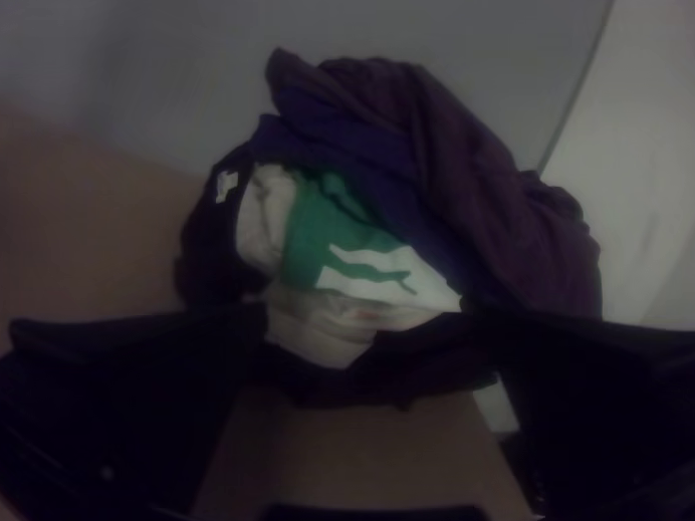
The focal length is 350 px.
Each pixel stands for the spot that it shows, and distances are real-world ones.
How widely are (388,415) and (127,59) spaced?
0.732 m

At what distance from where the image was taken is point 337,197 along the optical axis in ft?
0.709

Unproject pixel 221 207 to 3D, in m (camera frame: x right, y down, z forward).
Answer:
(-0.107, -0.043, 0.277)

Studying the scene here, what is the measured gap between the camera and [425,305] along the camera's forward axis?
0.223m

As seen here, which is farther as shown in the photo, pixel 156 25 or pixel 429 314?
pixel 156 25

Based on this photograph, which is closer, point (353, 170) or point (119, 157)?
point (353, 170)

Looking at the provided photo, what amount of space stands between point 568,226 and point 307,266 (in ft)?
0.717

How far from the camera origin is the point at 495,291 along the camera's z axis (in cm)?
21.5

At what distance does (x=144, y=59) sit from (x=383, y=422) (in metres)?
0.706

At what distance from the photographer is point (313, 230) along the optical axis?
207 mm

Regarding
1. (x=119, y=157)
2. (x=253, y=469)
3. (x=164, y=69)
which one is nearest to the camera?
(x=253, y=469)

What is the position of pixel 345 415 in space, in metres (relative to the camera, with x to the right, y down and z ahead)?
(-0.003, 0.120, 0.249)

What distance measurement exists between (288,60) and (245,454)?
262 mm

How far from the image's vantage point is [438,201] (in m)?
0.200

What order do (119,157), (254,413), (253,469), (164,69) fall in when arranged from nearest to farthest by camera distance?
(253,469) < (254,413) < (119,157) < (164,69)

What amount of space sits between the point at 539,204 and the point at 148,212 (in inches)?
16.76

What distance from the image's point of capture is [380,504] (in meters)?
0.187

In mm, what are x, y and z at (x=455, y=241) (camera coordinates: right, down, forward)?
(68, -11, 210)

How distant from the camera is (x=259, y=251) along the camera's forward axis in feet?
0.745

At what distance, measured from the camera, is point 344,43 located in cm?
53.9

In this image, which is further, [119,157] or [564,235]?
[119,157]

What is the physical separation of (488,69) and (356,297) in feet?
2.036

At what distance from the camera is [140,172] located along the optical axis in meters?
0.446
